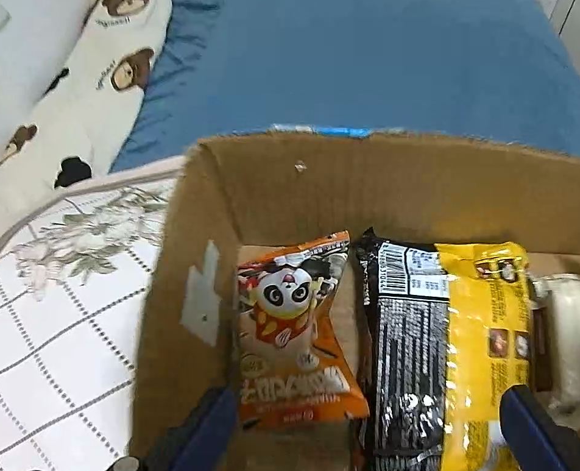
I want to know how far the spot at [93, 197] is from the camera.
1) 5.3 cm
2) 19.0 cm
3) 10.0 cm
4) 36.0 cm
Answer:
4) 36.0 cm
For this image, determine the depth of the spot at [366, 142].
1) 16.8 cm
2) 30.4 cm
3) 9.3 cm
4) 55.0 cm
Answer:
1) 16.8 cm
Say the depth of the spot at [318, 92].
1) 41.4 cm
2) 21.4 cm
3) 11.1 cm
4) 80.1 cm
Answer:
4) 80.1 cm
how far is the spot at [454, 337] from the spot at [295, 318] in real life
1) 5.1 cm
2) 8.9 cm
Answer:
2) 8.9 cm
